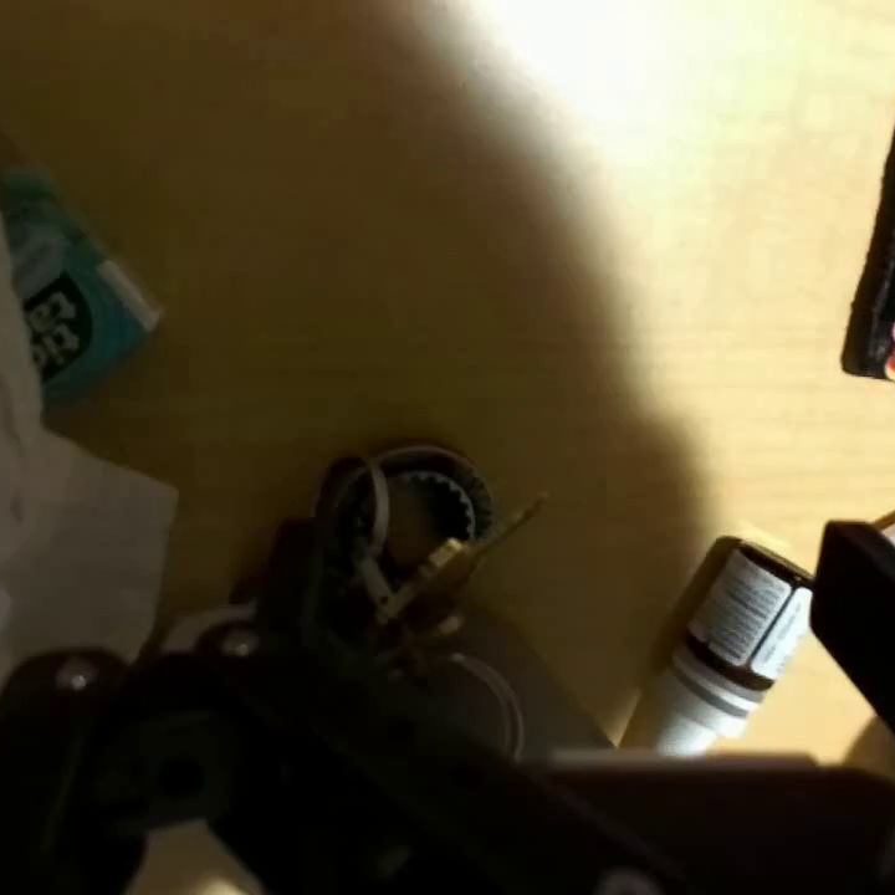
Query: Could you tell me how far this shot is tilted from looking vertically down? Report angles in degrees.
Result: approximately 18 deg
